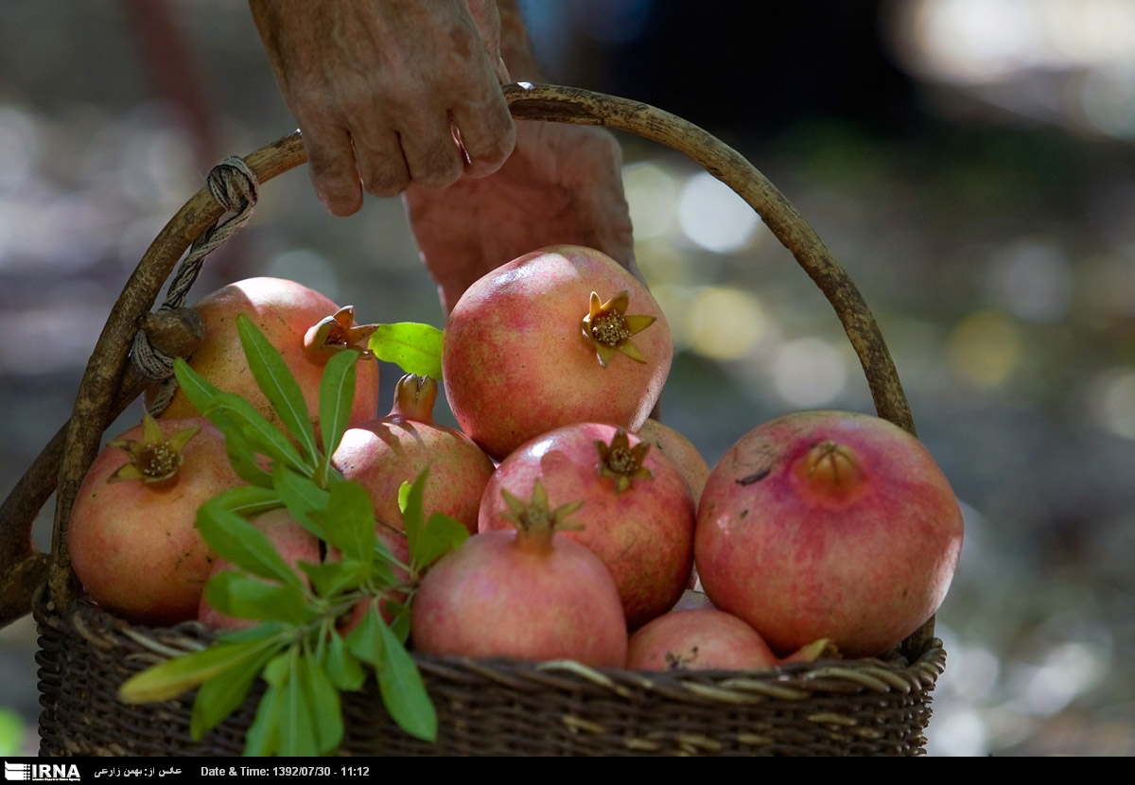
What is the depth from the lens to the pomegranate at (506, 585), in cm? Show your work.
Opposite edges: (410, 615), (624, 615)
Actual span across the view ≈ 7.3 cm
Span in the image = 624 - 410 = 214 px
Focal length ≈ 6980 px
Distance = focal length × actual span / span in the image = 6980 × 7.3 / 214 = 238.1 cm
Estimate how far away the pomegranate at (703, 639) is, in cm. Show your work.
Opposite edges: (626, 658), (778, 659)
Actual span across the view ≈ 5.2 cm
Span in the image = √((778 - 626)² + (659 - 658)²) = 152 px
Distance = focal length × actual span / span in the image = 6980 × 5.2 / 152 = 238.8 cm
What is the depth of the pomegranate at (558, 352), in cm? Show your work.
Opposite edges: (441, 354), (674, 354)
Actual span across the view ≈ 8.3 cm
Span in the image = 674 - 441 = 233 px
Distance = focal length × actual span / span in the image = 6980 × 8.3 / 233 = 248.6 cm
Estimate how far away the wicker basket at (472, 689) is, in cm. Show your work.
Opposite edges: (0, 619), (933, 625)
Actual span across the view ≈ 32.3 cm
Span in the image = √((933 - 0)² + (625 - 619)²) = 933 px
Distance = focal length × actual span / span in the image = 6980 × 32.3 / 933 = 241.6 cm
